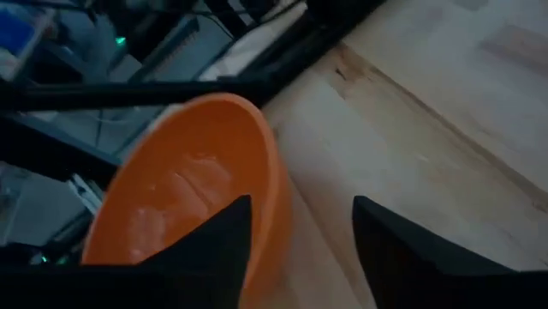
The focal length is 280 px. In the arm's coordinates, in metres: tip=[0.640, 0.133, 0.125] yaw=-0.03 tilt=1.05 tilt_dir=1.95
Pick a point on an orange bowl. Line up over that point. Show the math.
Orange bowl: pixel (184, 202)
Going straight down, the gripper lands at: (392, 258)
Offset right in the image ~ -0.168 m
Offset up in the image ~ 0.063 m
Image right, in the arm's axes = (cos(yaw), sin(yaw)) = (cos(-0.03), sin(-0.03)) = (1.000, -0.030)
Image up, in the arm's axes = (-sin(yaw), cos(yaw)) = (0.030, 1.000)
Move = offset right * image right + offset up * image up = -0.168 * (1.000, -0.030) + 0.063 * (0.030, 1.000) = (-0.166, 0.068) m
Target = tip + move = (0.640, 0.133) + (-0.166, 0.068) = (0.474, 0.201) m
Distance to move = sqrt((-0.166)**2 + 0.068**2) = 0.179 m
Lined up already (within 0.02 m)? 0.179 >= 0.02, so no
